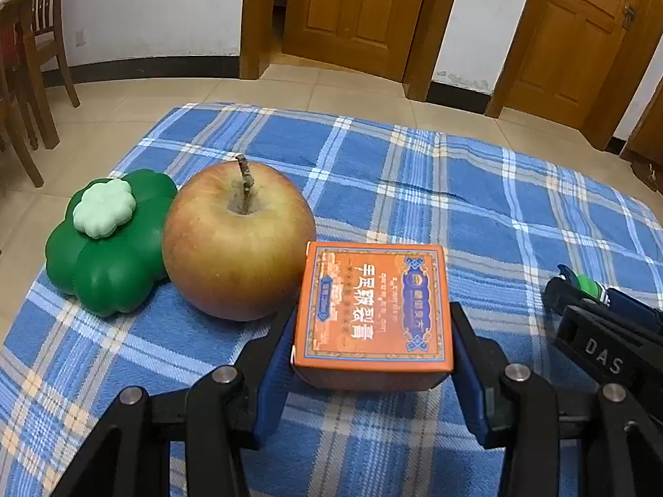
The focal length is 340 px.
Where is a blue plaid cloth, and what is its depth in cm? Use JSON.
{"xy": [359, 482], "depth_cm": 10.6}
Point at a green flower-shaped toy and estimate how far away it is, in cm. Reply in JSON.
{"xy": [104, 252], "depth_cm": 12.3}
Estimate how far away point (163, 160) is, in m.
0.216
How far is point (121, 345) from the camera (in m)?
0.119
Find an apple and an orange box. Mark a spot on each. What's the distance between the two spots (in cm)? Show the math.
Apple: at (238, 227), depth: about 11.8 cm
Orange box: at (375, 304), depth: about 10.1 cm
Difference in the image plane: about 5.6 cm
Depth difference = 11.8 - 10.1 = 1.7 cm
Distance = sqrt(difference in the image plane^2 + depth difference^2) = sqrt(5.6^2 + 1.7^2) = 5.9 cm
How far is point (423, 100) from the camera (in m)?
1.699
